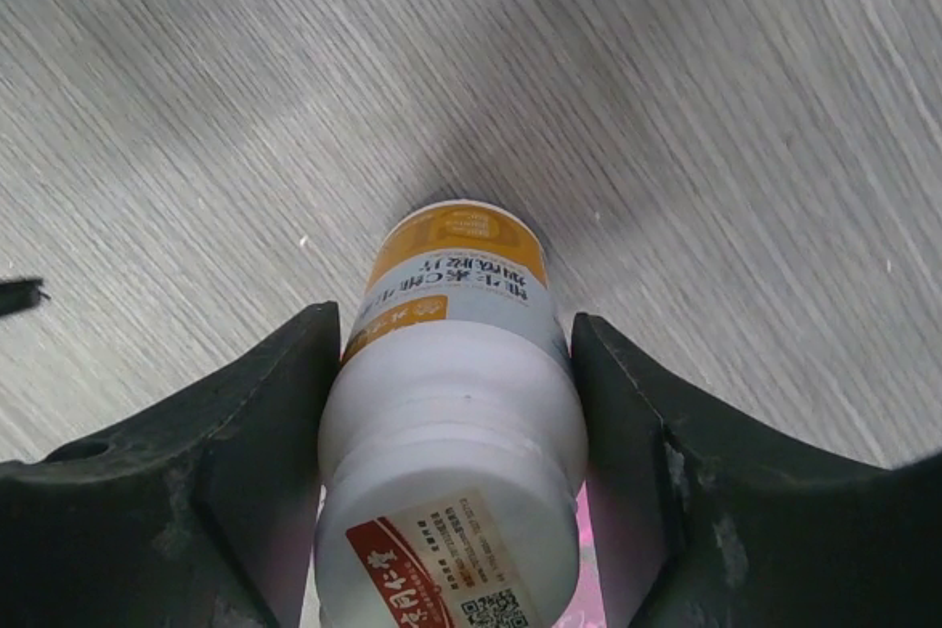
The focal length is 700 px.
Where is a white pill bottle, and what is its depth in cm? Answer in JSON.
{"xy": [450, 423], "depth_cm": 10.4}
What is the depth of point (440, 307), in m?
0.129
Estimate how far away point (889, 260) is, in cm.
18.3
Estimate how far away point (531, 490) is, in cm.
9.9
